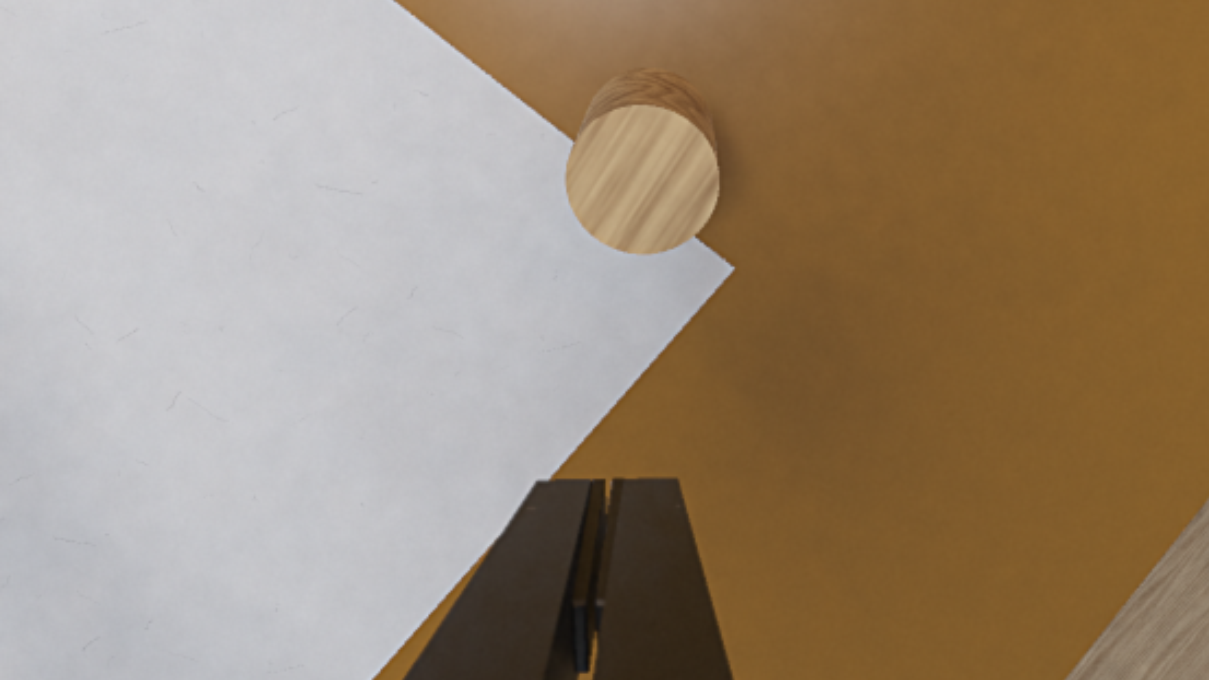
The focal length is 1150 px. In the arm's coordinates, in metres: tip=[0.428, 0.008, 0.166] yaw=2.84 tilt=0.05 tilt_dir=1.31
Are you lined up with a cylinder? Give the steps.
Cylinder: at (643, 162)
Spot straight below the gripper: (649, 169)
Error right in the picture: about -0.002 m
Error up in the picture: about 0.002 m
Picture right, in the arm's axes = (cos(yaw), sin(yaw)) = (cos(2.84), sin(2.84)) = (-0.955, 0.297)
Picture up, in the arm's axes = (-sin(yaw), cos(yaw)) = (-0.297, -0.955)
Move = error right * picture right + error up * picture up = -0.002 * (-0.955, 0.297) + 0.002 * (-0.297, -0.955) = (0.001, -0.003) m
Target = tip + move = (0.428, 0.008) + (0.001, -0.003) = (0.429, 0.005) m
Distance to move = sqrt(0.001^2 + (-0.003)^2) = 0.003 m
Lined up (within 0.02 m)? 0.003 < 0.02, so yes
